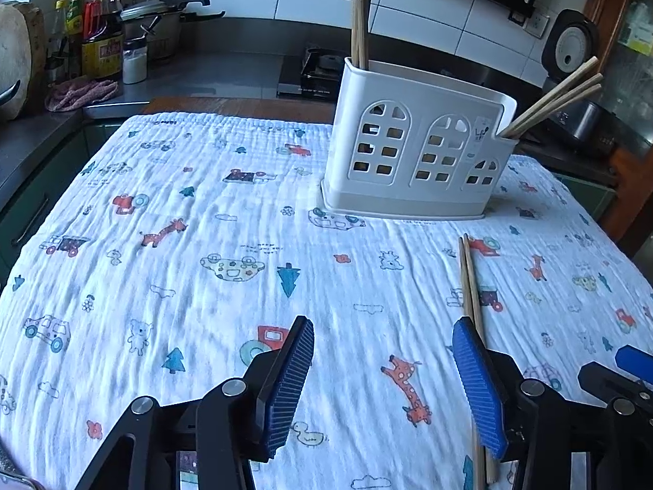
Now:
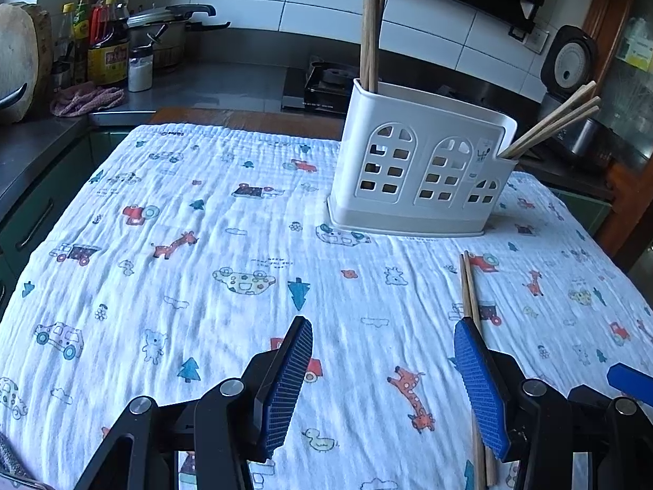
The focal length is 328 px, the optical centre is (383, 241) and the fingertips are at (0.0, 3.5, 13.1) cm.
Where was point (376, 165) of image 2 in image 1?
[369, 145]
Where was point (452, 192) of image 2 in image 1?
[450, 173]
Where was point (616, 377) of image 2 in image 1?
[624, 358]
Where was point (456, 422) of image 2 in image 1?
[454, 415]
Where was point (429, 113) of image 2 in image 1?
[423, 90]
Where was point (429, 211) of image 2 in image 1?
[426, 193]
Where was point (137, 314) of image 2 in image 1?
[123, 304]
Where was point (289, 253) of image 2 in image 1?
[280, 238]
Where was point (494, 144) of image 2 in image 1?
[492, 123]
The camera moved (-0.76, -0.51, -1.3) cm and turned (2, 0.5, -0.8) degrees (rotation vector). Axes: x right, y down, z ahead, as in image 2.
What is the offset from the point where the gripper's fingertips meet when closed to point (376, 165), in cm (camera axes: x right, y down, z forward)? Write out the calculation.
Match in image 1: (369, 145)
Lens distortion: small
Without the rotation = (369, 145) rotated by (-2, -0.5, 0.8) degrees = (368, 157)
Shift in x = 368 − 376 = -8 px, too small to triangulate
Depth by eye ≈ 30.1 cm
Right of the camera = (x − centre x) × depth / focal length = (376 − 383) × 30.1 / 328 = -0.6 cm
Down from the camera = (y − centre y) × depth / focal length = (165 − 241) × 30.1 / 328 = -7.0 cm
From the fingertips = (right, down, depth) − fingertips = (-0.6, -7.0, 30.1) − (0.0, 3.5, 13.1) = (-0.6, -10.5, 17.0) cm
Is that point where the fingertips would close? no
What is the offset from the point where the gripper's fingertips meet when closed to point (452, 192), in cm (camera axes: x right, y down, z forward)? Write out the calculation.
Match in image 1: (450, 173)
Lens distortion: small
Without the rotation = (450, 173) rotated by (-2, -0.5, 0.8) degrees = (447, 186)
Shift in y = 186 − 192 = -6 px, too small to triangulate
Depth by eye ≈ 33.9 cm
Right of the camera ≈ 7.3 cm
Down from the camera ≈ -5.1 cm
From the fingertips = (right, down, depth) − fingertips = (7.3, -5.1, 33.9) − (0.0, 3.5, 13.1) = (7.3, -8.6, 20.8) cm
Is that point where the fingertips would close? no
